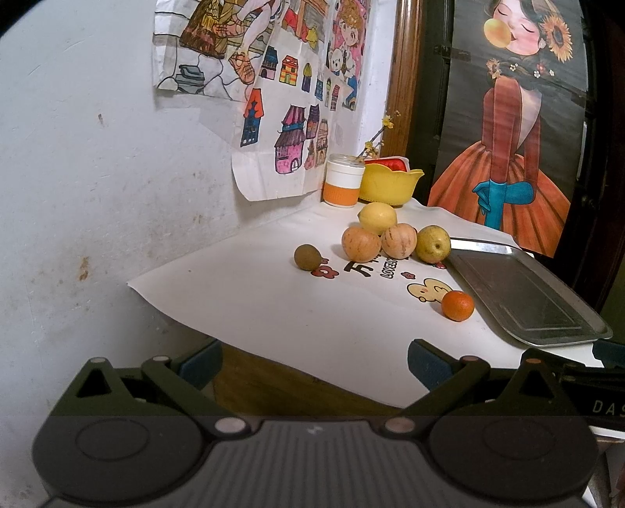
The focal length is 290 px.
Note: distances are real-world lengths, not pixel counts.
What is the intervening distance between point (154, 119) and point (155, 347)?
235 millimetres

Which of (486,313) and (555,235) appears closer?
(486,313)

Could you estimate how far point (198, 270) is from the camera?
0.884 ft

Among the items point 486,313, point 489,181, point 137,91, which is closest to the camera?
point 137,91

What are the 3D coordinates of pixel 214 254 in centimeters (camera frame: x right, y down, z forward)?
(-11.1, -1.9, 30.9)

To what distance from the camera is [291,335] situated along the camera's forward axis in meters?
0.21

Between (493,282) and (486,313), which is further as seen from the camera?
(493,282)

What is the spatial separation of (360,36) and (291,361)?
0.77m

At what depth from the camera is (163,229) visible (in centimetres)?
26.2

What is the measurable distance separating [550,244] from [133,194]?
4.257 feet

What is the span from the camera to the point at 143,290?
219mm

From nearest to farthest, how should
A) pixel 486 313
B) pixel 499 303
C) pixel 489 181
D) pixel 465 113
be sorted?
pixel 486 313 < pixel 499 303 < pixel 465 113 < pixel 489 181

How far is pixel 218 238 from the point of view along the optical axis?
1.150ft

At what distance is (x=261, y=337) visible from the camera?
204 mm

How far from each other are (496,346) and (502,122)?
980 millimetres

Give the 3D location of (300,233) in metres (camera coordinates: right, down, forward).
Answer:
(-0.020, -0.056, 0.425)

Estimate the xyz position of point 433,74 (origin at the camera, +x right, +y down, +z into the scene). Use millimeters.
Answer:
(432, -717, 808)

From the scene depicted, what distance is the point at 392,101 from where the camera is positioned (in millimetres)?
727

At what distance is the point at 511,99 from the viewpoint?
0.73 m

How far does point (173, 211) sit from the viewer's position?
0.27 metres

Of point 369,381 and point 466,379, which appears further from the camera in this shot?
point 369,381

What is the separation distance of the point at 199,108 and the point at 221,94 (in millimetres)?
38

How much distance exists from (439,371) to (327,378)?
0.09 m
